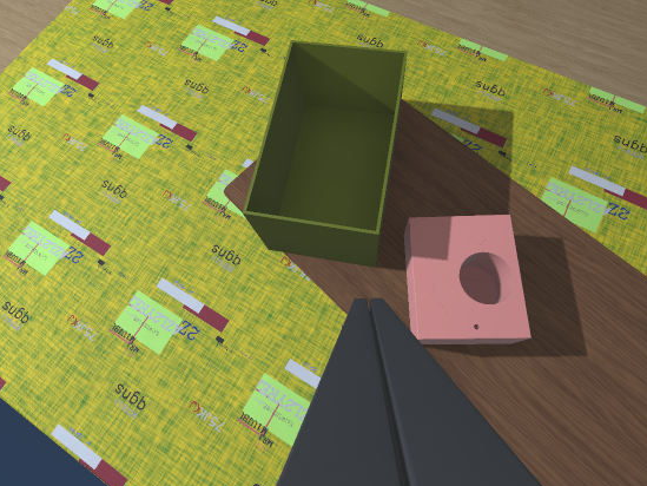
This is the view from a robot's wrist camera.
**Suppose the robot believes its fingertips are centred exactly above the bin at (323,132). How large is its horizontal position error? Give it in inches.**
8 inches.

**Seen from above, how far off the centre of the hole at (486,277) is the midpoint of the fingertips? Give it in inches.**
5 inches.

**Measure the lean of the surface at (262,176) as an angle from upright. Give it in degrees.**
1 degree.

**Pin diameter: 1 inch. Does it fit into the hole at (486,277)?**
Yes.

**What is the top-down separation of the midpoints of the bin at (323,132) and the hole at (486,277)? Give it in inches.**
7 inches.

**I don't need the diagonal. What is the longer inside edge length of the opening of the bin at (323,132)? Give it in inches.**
7 inches.

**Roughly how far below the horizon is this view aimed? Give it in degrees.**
72 degrees.

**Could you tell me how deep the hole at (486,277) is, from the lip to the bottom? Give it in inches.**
2 inches.

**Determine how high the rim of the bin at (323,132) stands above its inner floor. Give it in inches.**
4 inches.

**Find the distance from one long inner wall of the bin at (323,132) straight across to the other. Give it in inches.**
4 inches.

